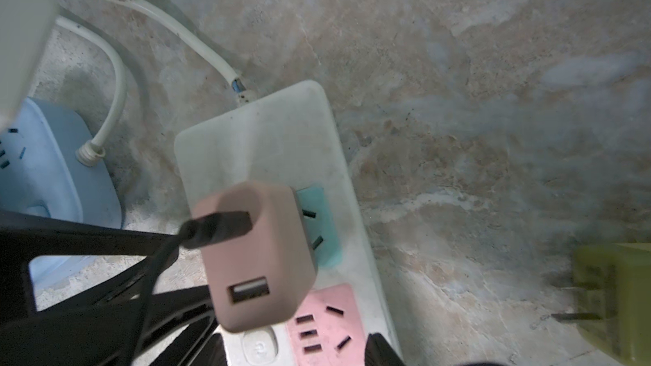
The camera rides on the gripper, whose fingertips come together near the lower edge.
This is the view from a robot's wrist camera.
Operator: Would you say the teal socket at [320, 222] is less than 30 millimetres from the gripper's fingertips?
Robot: No
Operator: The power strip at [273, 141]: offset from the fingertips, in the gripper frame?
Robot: 8 millimetres to the left; 51 millimetres up; 61 millimetres forward
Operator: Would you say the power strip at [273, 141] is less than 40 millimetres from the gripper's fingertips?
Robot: No
